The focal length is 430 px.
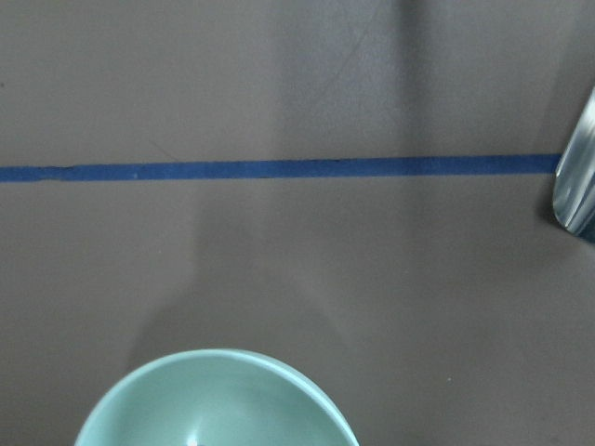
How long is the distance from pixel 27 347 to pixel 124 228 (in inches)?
3.73

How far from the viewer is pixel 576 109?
0.714 ft

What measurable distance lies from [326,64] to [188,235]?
4.89 inches

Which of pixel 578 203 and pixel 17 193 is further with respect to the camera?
pixel 17 193

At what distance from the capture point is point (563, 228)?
0.216 metres

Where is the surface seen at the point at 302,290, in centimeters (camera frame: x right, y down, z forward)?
(0.2, 3.8, 23.5)

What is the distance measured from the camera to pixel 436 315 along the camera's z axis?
0.224m

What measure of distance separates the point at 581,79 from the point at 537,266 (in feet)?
0.322

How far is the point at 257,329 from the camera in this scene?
0.238 metres

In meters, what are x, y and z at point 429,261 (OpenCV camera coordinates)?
(0.068, 0.021, 0.226)

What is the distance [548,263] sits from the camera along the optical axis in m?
0.216

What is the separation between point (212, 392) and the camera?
0.752ft

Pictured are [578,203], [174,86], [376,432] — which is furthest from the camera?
[174,86]

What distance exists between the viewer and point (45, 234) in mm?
261

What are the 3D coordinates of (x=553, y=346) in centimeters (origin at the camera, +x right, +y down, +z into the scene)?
(12.7, 6.2, 21.4)

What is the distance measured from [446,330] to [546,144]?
0.354ft

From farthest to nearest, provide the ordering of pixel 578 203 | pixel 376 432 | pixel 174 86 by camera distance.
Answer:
pixel 174 86
pixel 376 432
pixel 578 203

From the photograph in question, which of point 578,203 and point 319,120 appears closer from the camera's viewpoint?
point 578,203

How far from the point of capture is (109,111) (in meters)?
0.259

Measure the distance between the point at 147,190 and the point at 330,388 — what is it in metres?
0.152

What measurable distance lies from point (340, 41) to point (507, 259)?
0.147 m

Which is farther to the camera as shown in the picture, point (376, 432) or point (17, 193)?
point (17, 193)

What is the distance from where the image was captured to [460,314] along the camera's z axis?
0.728 feet
